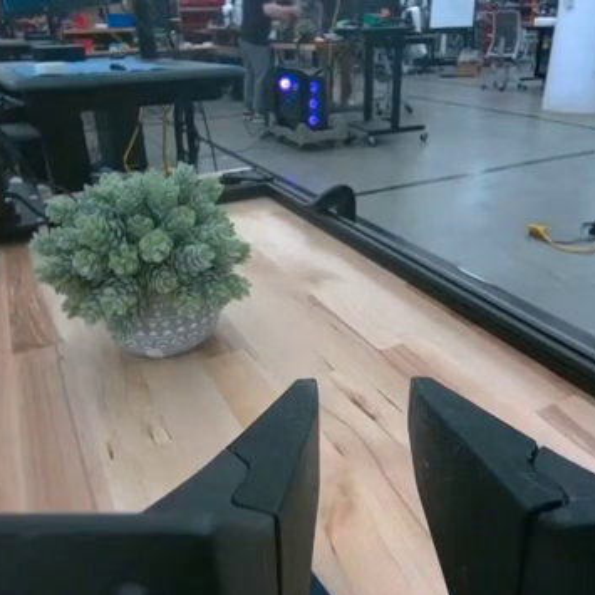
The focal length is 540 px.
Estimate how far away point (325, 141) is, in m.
4.60
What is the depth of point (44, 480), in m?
0.32
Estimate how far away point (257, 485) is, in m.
0.06
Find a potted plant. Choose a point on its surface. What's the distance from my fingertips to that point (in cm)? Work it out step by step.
Where the fingertips would meet: at (363, 396), depth ≈ 10.9 cm
Potted plant: at (139, 250), depth ≈ 35.4 cm
Ahead = object depth − fingertip depth = 35.4 − 10.9 = 24.5 cm
Right of the fingertips ≈ -12.2 cm
Down from the fingertips ≈ -5.3 cm
Total distance = √(ahead² + right² + down²) = √(24.5² + (-12.2)² + (-5.3)²) = 27.9 cm
